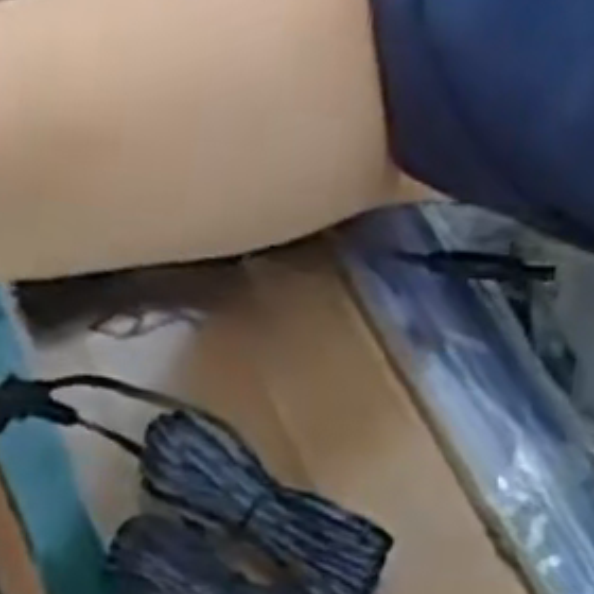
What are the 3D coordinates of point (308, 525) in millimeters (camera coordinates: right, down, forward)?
(3, 61, 373)

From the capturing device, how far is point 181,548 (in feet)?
1.27

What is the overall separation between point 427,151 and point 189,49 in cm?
8.3

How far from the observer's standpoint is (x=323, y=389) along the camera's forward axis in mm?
437

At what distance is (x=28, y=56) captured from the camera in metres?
0.31

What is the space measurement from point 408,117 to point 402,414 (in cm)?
9.5

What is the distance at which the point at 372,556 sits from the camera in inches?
14.52

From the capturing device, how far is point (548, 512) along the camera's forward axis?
15.41 inches

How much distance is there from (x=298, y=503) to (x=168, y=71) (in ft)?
0.40

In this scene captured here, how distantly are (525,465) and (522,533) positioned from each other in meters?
0.02

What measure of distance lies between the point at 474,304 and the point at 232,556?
0.11 m

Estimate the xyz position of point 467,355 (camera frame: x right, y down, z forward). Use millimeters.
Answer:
(50, 18, 425)

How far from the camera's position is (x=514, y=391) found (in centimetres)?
42.0

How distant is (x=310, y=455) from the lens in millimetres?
430

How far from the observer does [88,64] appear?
314mm

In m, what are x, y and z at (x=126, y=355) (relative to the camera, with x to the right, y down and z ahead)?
(-0.055, 0.019, 0.448)

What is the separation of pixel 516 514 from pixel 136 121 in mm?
158

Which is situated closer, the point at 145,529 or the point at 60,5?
the point at 60,5

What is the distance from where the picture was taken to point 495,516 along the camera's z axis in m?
0.39
